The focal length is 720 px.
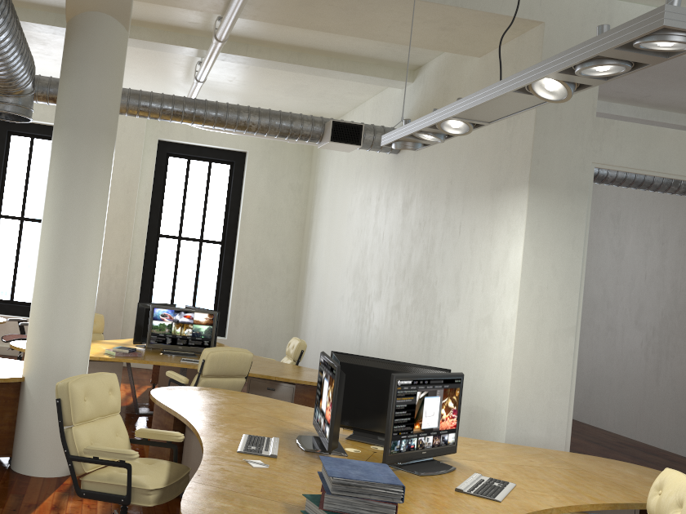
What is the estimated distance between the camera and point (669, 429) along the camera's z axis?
1122cm

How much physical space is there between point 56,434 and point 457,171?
4.59 meters

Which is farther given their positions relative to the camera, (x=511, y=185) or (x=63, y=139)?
(x=511, y=185)

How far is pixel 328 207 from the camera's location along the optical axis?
1167 cm

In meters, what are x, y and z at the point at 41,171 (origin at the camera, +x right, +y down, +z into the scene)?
(-7.73, -2.20, 17.65)

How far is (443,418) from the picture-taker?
4595 millimetres

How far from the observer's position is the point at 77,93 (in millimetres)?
5473

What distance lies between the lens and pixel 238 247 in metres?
12.5

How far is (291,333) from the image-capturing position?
12.8 m

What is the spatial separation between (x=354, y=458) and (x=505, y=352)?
7.92 ft

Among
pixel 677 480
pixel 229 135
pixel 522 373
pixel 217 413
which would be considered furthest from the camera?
pixel 229 135

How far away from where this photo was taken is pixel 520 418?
20.7ft

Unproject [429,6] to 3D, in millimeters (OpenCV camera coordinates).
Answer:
(701, -2079, 6181)

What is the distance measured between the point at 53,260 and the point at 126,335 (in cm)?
677

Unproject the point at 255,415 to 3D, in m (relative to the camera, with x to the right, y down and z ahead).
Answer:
(-0.64, 1.16, 5.27)

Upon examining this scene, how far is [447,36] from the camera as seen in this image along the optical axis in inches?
271

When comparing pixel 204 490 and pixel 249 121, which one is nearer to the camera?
pixel 204 490

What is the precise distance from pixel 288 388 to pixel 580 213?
339 centimetres

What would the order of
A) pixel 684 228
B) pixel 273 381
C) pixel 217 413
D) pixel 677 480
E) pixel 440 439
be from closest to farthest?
1. pixel 677 480
2. pixel 440 439
3. pixel 217 413
4. pixel 273 381
5. pixel 684 228

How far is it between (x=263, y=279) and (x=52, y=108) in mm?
4663

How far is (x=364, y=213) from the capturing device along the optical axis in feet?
33.0

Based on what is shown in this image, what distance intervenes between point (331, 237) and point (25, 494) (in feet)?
23.1

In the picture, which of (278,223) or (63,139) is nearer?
(63,139)
